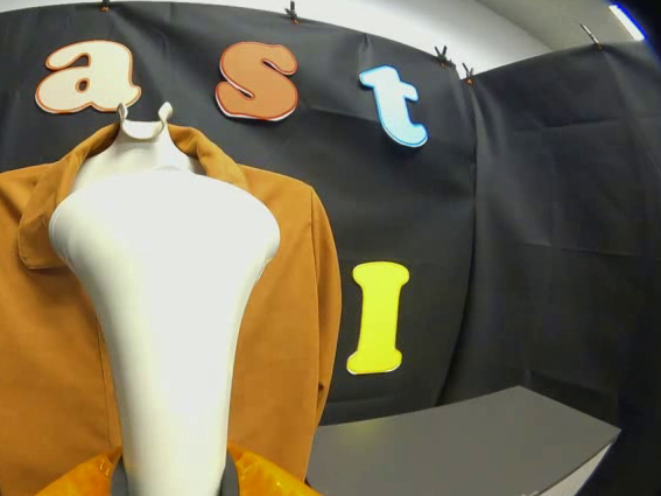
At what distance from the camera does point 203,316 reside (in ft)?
0.365

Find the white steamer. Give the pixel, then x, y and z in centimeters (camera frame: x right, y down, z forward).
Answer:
(168, 314), at (-4.8, 2.3, 10.5)

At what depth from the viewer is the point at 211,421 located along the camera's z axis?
0.339 ft

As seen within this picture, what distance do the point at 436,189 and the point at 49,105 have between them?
1.020 metres

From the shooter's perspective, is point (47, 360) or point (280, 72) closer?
point (47, 360)

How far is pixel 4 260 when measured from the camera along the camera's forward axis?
26.4cm

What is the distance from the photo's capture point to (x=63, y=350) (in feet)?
0.917

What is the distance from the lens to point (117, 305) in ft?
0.336

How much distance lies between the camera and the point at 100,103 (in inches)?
26.26

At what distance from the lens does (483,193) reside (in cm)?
116.3

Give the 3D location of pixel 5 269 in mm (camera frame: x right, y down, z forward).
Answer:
(-300, 17, 263)

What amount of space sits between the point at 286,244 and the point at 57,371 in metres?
0.276

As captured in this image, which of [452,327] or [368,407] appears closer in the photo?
[368,407]

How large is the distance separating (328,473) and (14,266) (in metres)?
0.447

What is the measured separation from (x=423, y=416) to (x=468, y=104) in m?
1.123

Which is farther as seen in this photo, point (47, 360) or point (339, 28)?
point (339, 28)

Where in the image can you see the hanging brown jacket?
(8, 337)

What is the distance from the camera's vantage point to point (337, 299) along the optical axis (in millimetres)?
424

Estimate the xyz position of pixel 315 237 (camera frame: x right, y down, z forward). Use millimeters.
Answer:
(-16, -13, 420)
